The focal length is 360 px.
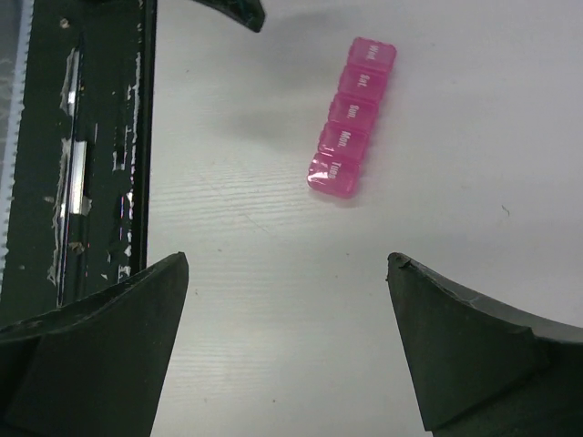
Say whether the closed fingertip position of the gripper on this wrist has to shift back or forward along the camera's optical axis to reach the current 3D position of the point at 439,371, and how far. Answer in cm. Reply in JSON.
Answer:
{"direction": "back", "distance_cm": 5.1}

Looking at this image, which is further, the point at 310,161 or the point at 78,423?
the point at 310,161

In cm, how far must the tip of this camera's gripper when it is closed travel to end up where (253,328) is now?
15.8

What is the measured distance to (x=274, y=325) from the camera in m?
0.287

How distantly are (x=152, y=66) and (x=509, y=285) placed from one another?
1.234 ft

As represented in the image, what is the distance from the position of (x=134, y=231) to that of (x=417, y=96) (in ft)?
0.918

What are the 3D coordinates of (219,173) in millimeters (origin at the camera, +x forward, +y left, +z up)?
(317, 64, 41)

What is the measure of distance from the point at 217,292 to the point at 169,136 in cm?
15.1

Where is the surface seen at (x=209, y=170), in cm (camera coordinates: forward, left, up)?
(31.8, 7.4, 4.4)

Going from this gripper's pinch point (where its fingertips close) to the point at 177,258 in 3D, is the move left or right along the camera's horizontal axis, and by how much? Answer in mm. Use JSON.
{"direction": "left", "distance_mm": 43}

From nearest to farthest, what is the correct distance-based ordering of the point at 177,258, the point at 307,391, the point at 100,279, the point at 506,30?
the point at 177,258, the point at 307,391, the point at 100,279, the point at 506,30

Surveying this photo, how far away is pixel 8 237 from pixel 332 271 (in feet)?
0.939

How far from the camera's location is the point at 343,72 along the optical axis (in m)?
0.305

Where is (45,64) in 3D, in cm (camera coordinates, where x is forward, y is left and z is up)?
(34.8, 24.4, 15.4)

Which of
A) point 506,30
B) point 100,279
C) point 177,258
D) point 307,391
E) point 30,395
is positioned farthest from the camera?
point 506,30

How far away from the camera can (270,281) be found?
0.965ft

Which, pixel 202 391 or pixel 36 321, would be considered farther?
pixel 202 391

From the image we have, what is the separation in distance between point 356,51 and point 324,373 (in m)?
0.271

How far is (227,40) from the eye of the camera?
34.6 centimetres

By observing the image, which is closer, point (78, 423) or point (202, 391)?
point (78, 423)

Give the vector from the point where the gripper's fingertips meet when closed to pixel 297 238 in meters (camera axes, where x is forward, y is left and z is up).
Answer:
(0.151, -0.007, 0.001)

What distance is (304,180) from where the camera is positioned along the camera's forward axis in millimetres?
310

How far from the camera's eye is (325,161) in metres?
0.288

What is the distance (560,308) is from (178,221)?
31.9 centimetres

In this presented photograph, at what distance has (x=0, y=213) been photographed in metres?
0.318

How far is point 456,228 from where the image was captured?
0.962 feet

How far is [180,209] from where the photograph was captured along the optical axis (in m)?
0.313
